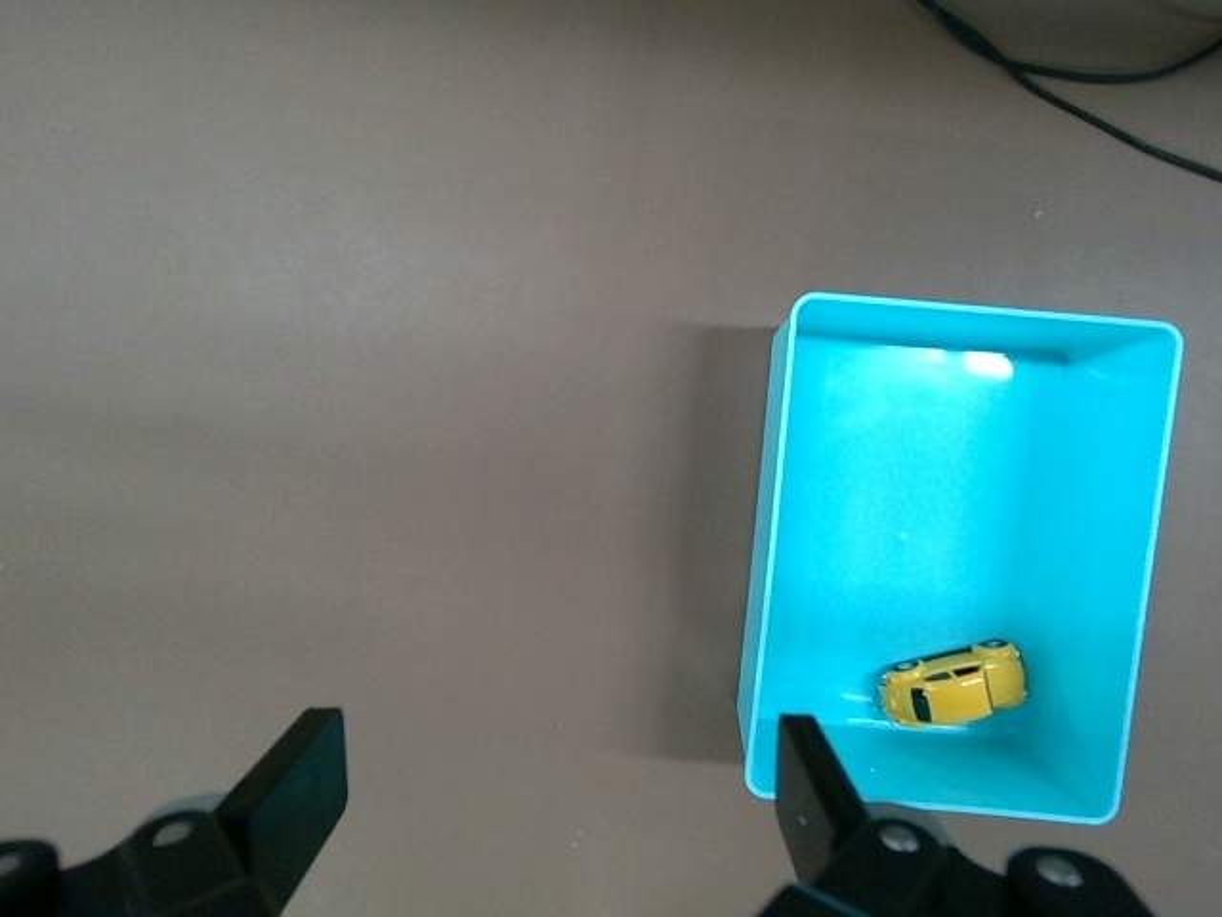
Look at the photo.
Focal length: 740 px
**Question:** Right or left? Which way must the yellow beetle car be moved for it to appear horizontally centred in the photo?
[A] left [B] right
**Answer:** A

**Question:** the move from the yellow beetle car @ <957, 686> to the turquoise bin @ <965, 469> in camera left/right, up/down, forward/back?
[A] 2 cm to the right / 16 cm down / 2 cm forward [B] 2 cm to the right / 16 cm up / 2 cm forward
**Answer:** B

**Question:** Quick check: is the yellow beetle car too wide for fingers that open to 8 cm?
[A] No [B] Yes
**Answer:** A

